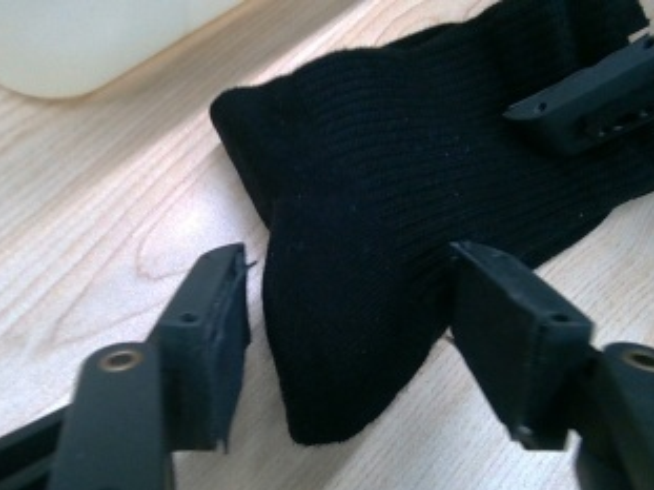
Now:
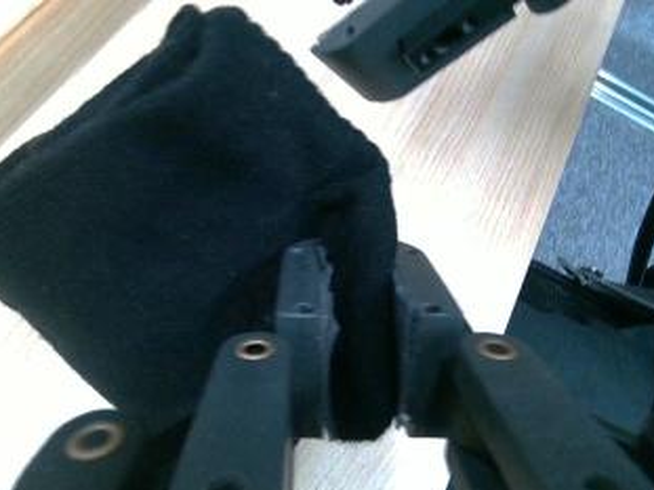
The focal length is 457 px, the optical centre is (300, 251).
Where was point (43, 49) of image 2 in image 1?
out of view
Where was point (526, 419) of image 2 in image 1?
on the gripper
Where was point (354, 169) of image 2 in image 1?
moved
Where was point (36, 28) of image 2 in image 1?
out of view
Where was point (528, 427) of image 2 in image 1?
on the gripper
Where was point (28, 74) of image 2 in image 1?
out of view
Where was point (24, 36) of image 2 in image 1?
out of view
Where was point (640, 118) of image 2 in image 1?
out of view
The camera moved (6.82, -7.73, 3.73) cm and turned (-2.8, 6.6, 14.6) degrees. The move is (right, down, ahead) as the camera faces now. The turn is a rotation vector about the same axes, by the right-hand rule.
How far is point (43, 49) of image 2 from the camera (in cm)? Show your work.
Match in image 1: out of view, so can't triangulate
Depth ≈ 14.4 cm
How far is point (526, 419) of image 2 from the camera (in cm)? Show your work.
Match in image 1: it moves with the camera, so can't triangulate
Depth ≈ 5.4 cm
